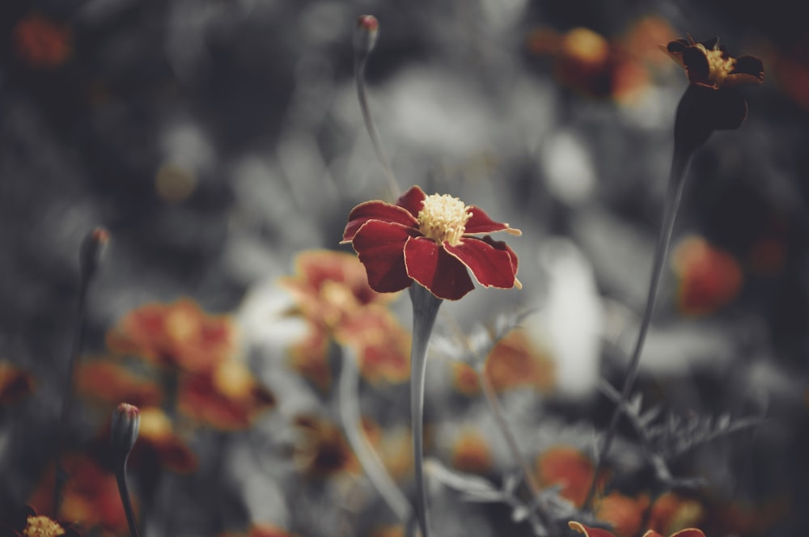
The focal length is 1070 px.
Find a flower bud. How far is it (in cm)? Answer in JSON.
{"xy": [124, 429], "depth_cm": 24.7}
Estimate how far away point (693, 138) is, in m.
0.262
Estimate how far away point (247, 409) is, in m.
0.396
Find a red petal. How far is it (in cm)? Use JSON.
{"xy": [376, 214], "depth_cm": 27.7}
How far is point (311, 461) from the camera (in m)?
0.394
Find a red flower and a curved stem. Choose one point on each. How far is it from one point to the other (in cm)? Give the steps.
Red flower: pixel (429, 244), depth ≈ 26.3 cm
Curved stem: pixel (652, 296), depth ≈ 26.0 cm
Offset across the image ≈ 5.5 cm
Depth offset = 26.3 − 26.0 = 0.3 cm
Straight-line distance = √(offset across the image² + depth offset²) = √(5.5² + 0.3²) = 5.5 cm
